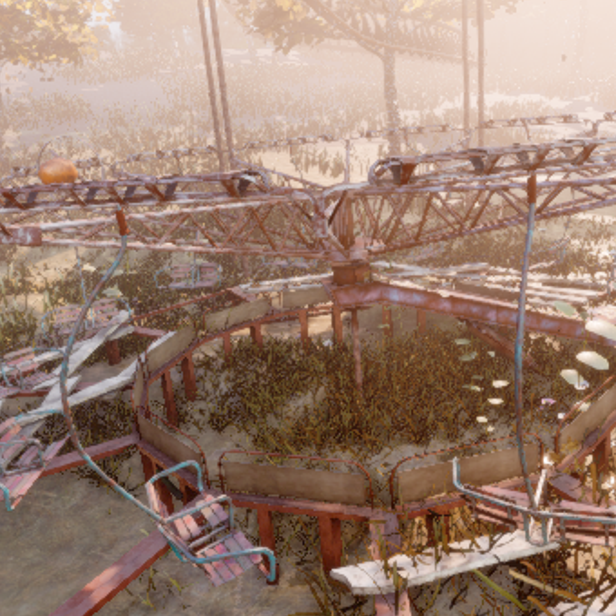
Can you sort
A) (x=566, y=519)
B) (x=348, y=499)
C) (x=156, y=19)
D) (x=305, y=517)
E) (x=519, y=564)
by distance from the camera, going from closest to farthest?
(x=566, y=519), (x=519, y=564), (x=348, y=499), (x=305, y=517), (x=156, y=19)

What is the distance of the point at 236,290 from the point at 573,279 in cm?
743

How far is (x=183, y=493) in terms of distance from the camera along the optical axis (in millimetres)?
6575

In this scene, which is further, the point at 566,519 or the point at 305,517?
the point at 305,517

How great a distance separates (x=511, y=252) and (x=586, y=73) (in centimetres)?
5693

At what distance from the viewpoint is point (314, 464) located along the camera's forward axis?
7.66m

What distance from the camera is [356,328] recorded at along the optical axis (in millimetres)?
8666

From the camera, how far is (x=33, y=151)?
38180 millimetres

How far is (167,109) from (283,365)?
40.3 m

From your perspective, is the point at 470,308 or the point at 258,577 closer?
the point at 258,577

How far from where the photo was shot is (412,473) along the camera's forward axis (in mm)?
5499

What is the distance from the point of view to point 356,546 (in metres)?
6.92

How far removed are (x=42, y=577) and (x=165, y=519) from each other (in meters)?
3.73

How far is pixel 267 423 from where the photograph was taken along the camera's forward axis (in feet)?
31.0

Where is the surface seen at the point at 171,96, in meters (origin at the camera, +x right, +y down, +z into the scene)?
(-12.31, -19.18, 52.45)

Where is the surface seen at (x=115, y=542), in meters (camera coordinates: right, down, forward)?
(-2.44, 2.98, 7.51)

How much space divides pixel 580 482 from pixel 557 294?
618cm

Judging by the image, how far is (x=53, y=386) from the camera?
9118mm

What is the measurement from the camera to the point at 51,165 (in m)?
8.03

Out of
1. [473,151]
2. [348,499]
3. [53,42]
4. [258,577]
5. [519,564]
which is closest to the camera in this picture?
[473,151]

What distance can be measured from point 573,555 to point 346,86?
60011 millimetres

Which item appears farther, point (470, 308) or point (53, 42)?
point (53, 42)

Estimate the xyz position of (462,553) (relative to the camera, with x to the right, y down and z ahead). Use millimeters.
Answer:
(1302, 2045, 4858)
